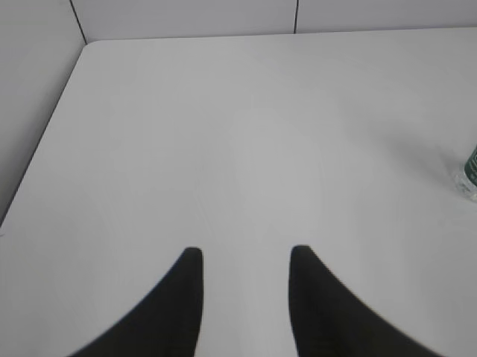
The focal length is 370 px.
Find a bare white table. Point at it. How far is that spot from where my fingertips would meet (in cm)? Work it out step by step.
Where the fingertips would meet: pixel (246, 274), depth ≈ 12.0 cm
Bare white table: pixel (224, 149), depth ≈ 50.0 cm
Forward = object depth - fingertip depth = 50.0 - 12.0 = 38.0 cm
Right of the fingertips ≈ -2.2 cm
Down from the fingertips ≈ -5.9 cm
Straight-line distance = √(forward² + right² + down²) = √(38.0² + (-2.2)² + (-5.9)²) = 38.5 cm
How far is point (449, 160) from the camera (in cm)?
46.6
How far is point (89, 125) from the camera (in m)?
0.549
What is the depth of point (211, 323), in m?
0.344
